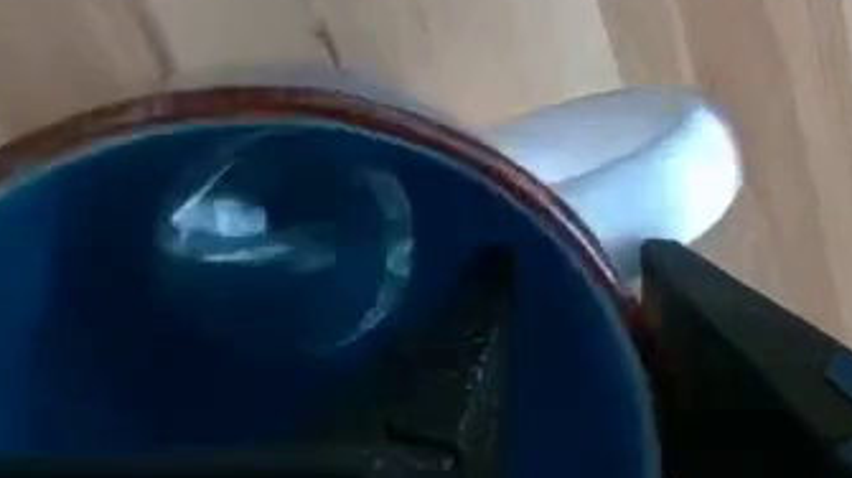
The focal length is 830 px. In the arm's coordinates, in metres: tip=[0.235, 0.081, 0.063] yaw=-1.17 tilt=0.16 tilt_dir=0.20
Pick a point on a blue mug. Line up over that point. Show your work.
Blue mug: at (31, 303)
Where the gripper would land: (592, 276)
Error right in the image: about -0.071 m
Error up in the image: about -0.001 m
Image right, in the arm's axes = (cos(yaw), sin(yaw)) = (cos(-1.17), sin(-1.17)) = (0.390, -0.921)
Image up, in the arm's axes = (-sin(yaw), cos(yaw)) = (0.921, 0.390)
Move = error right * image right + error up * image up = -0.071 * (0.390, -0.921) + (-0.001) * (0.921, 0.390) = (-0.029, 0.065) m
Target = tip + move = (0.235, 0.081) + (-0.029, 0.065) = (0.206, 0.146) m
Length of the move = sqrt((-0.029)^2 + 0.065^2) = 0.071 m
Lined up already (within 0.02 m)? 0.071 >= 0.02, so no
